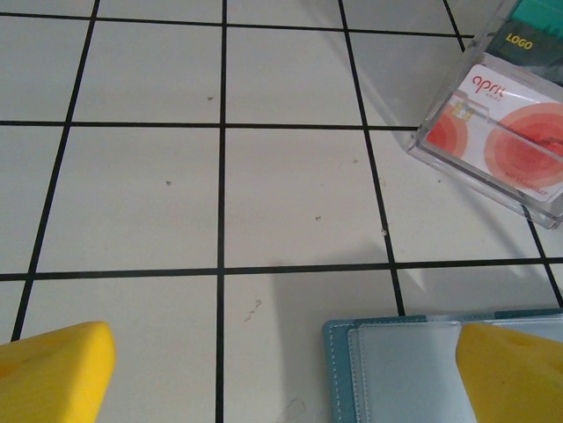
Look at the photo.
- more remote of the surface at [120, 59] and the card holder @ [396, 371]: The surface at [120, 59].
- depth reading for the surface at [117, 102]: 23 centimetres.
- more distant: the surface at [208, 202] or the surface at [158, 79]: The surface at [158, 79].
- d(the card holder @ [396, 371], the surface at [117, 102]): 24 centimetres.
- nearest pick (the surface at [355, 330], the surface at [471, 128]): The surface at [355, 330].
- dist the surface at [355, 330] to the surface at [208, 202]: 11 centimetres.
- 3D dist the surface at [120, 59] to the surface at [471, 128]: 25 centimetres.
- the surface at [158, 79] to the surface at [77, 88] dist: 5 centimetres.
